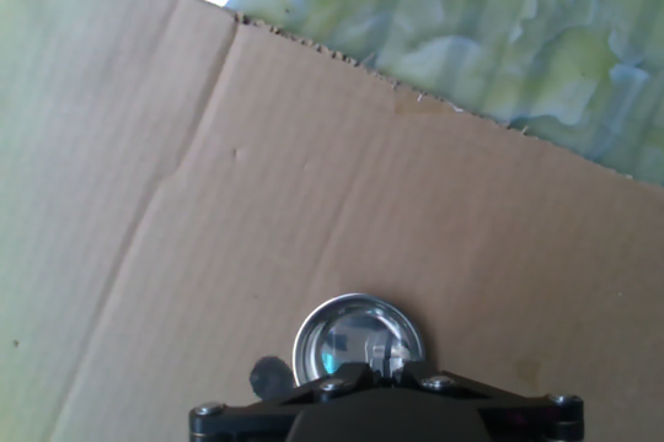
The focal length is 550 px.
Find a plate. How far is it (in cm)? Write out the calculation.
Location: (358, 348)
Edges: (295, 340), (416, 333)
Apparent span = √((416 - 295)² + (340 - 333)²) = 121 px
True span ≈ 5.7 cm
Depth = focal length × true span / apparent span = 550 × 5.7 / 121 = 25.9 cm
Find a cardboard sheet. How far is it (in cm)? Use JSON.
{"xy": [368, 184], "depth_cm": 26.4}
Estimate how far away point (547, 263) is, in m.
0.265
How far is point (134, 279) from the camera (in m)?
0.267
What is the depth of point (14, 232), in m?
0.266
